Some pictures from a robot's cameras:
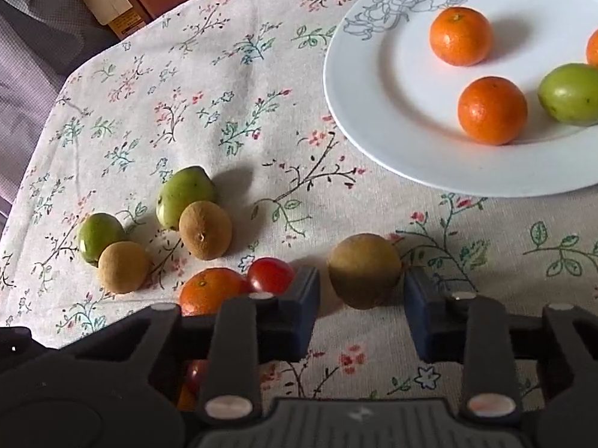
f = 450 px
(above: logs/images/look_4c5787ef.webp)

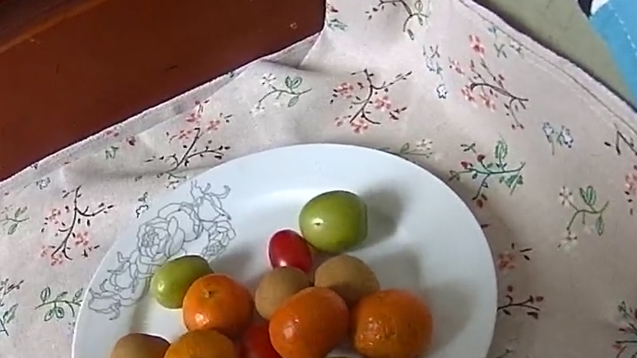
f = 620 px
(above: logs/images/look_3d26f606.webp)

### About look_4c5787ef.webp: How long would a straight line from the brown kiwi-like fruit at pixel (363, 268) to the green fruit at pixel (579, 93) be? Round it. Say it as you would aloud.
eleven centimetres

